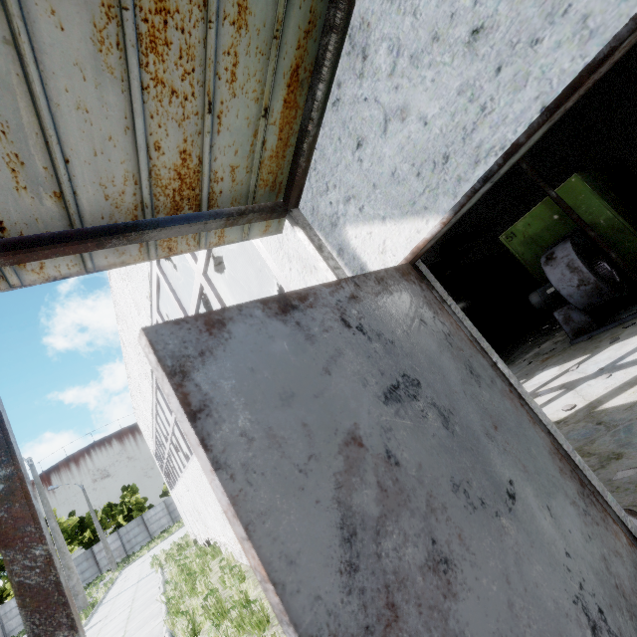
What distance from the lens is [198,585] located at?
7309 mm

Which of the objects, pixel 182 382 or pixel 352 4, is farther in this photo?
pixel 352 4

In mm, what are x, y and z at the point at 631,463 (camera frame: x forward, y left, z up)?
(2773, -2726, -1261)

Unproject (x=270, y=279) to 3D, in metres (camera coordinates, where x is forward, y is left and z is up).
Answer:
(12.12, 1.84, 1.50)

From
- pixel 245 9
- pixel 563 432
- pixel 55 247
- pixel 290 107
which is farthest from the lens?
pixel 563 432

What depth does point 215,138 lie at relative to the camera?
133 cm

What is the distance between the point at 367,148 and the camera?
143 cm

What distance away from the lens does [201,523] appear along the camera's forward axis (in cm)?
1149

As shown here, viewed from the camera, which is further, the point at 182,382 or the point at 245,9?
the point at 245,9

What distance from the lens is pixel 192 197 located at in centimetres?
146

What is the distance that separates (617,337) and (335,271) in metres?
6.52

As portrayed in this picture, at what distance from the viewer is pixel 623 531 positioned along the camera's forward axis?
3.82 feet

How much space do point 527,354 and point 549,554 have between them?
929 cm

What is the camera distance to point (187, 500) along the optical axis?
1249cm

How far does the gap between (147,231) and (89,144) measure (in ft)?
1.16

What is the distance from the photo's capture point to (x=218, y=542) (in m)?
9.80

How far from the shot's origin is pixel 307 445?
26.9 inches

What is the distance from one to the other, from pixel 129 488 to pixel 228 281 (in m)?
51.1

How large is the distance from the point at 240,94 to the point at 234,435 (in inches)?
51.0

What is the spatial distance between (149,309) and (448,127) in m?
6.11

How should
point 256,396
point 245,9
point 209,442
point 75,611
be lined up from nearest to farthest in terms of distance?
point 209,442
point 256,396
point 75,611
point 245,9

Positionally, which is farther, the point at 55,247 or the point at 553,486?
the point at 55,247

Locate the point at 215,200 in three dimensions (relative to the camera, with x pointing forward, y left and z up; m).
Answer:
(1.55, 0.50, 0.57)
